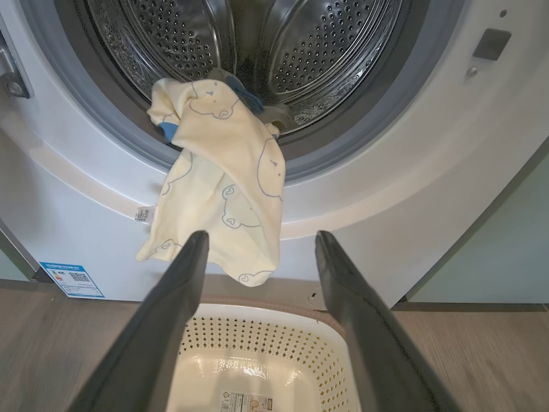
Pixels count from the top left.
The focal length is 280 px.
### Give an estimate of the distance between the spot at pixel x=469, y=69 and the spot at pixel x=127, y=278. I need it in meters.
I get 0.502 m.

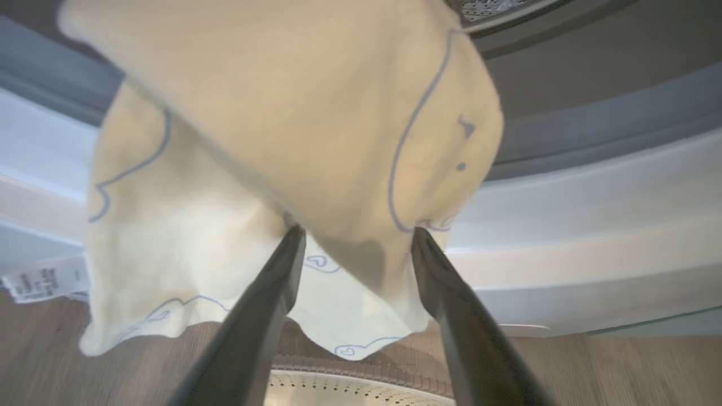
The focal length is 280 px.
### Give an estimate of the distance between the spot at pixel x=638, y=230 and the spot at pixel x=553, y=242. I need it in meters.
I get 0.033 m.

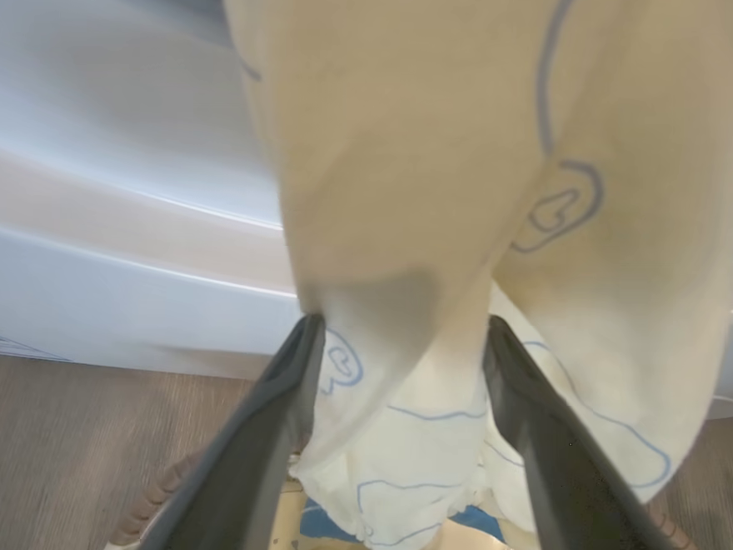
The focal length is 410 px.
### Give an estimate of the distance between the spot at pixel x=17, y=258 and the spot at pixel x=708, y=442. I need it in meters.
I get 0.519 m.

